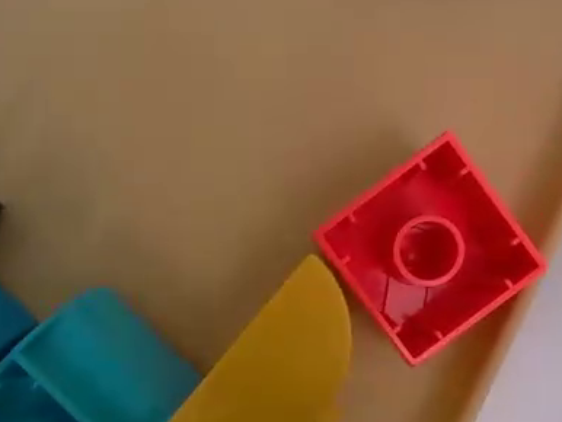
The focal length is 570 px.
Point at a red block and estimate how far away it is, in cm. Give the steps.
Location: (430, 248)
Endpoints: (378, 183), (479, 319)
Apparent size = √((479 − 378)² + (319 − 183)²) = 169 px
Actual size ≈ 3.2 cm
Distance from the camera = focal length × actual size / apparent size = 570 × 3.2 / 169 = 10.8 cm
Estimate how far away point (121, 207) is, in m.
0.130
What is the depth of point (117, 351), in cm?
11.5
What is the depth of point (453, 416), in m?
0.129
